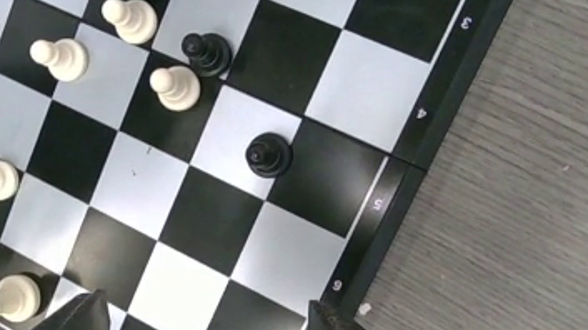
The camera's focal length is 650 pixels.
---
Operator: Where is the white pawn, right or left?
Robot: left
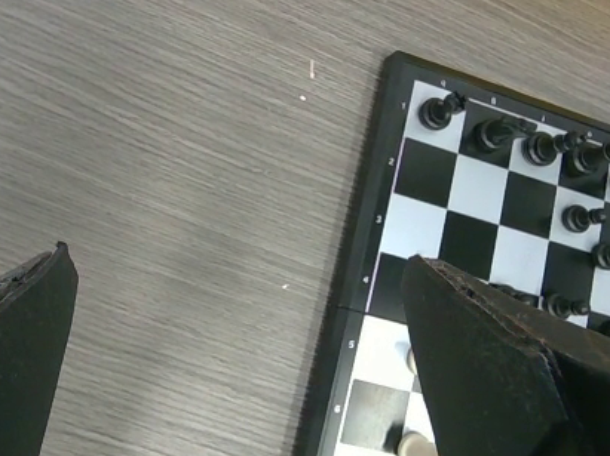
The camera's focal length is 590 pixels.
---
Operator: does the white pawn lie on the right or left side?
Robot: right
